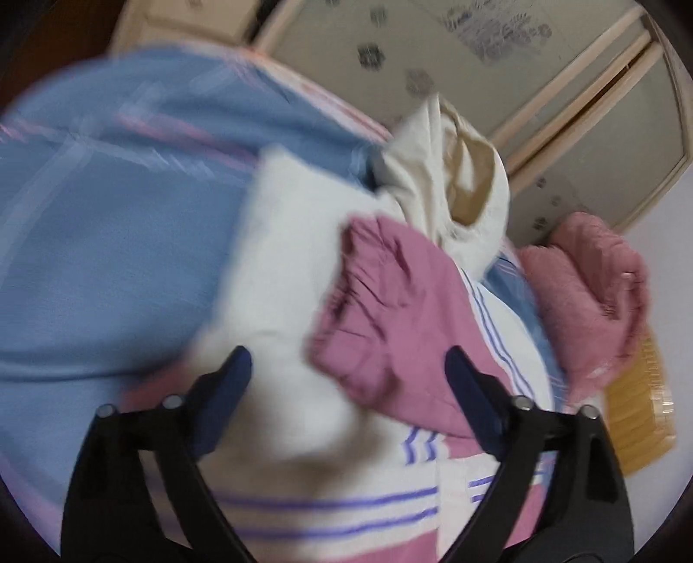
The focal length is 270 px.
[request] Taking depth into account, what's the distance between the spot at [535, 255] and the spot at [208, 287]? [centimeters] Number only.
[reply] 105.1
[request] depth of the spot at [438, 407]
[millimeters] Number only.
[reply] 143
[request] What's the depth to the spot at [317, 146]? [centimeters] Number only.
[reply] 34.5
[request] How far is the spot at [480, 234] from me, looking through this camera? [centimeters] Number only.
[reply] 33.3
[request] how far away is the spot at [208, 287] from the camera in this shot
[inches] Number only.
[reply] 6.0
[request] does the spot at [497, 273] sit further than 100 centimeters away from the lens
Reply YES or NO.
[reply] NO
